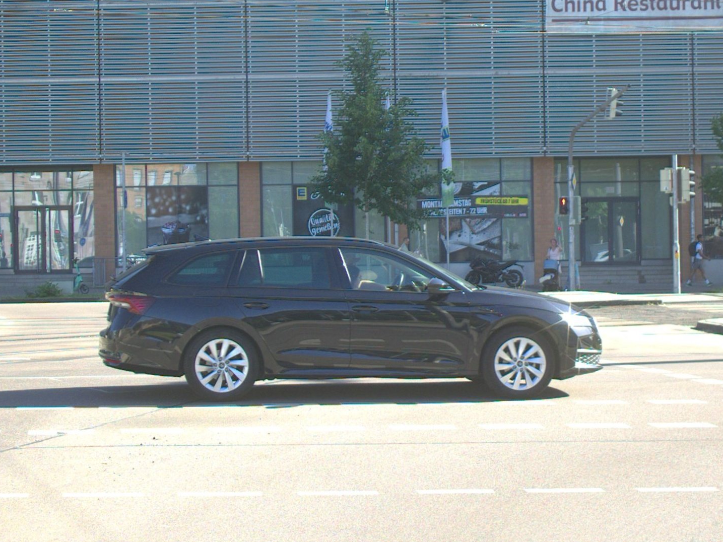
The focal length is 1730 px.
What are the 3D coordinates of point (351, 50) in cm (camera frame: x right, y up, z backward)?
(-37, 792, -6239)

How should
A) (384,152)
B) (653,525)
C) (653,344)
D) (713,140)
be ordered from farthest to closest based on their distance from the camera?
(713,140) → (384,152) → (653,344) → (653,525)

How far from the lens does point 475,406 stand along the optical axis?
596 inches

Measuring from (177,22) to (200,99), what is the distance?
114 inches

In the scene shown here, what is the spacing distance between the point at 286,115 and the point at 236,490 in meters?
52.6

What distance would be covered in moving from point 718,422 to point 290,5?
164ft

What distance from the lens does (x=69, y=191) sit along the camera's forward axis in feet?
215

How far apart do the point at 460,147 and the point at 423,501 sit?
50.8 meters

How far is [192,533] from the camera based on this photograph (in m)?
9.01

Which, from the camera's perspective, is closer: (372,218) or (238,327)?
(238,327)

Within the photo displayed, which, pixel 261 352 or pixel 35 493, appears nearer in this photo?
pixel 35 493

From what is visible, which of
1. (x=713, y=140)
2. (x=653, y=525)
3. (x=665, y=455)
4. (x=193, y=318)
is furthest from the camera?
(x=713, y=140)

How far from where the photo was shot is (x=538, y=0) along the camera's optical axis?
2457 inches

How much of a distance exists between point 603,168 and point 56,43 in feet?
68.3

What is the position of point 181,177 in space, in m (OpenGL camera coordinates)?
(-6.62, 3.43, -63.24)

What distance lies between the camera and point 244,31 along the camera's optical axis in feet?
205

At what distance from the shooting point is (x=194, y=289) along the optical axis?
50.2 ft

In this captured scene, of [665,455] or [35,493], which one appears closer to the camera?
[35,493]

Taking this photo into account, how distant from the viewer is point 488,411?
1477 centimetres

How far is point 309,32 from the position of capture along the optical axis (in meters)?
62.4

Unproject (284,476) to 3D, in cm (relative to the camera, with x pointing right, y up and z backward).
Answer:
(-49, -131, -1112)

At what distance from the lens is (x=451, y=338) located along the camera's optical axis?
50.7 feet

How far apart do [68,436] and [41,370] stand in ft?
19.2
